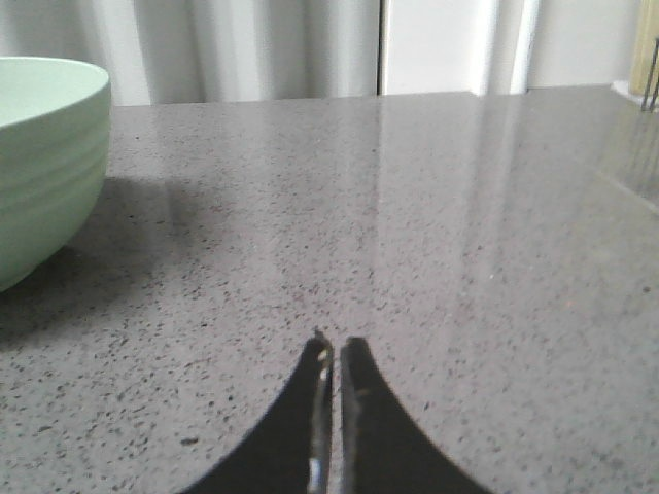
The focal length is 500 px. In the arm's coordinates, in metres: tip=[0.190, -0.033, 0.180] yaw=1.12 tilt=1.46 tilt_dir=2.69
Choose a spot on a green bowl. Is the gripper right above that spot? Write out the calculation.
Green bowl: pixel (41, 155)
Going straight down, the gripper lands: below the image
Offset right in the image ≈ -0.120 m
Offset up in the image ≈ 0.116 m
Image right, in the arm's axes = (cos(yaw), sin(yaw)) = (cos(1.12), sin(1.12)) = (0.436, 0.900)
Image up, in the arm's axes = (-sin(yaw), cos(yaw)) = (-0.900, 0.436)
Move = offset right × image right + offset up × image up = -0.120 × (0.436, 0.900) + 0.116 × (-0.900, 0.436) = (-0.157, -0.057) m
Target = tip + move = (0.190, -0.033) + (-0.157, -0.057) = (0.033, -0.090) m
Length of the move = √((-0.157)² + (-0.057)²) = 0.167 m
Lined up (within 0.02 m)? 0.167 ≥ 0.02, so no
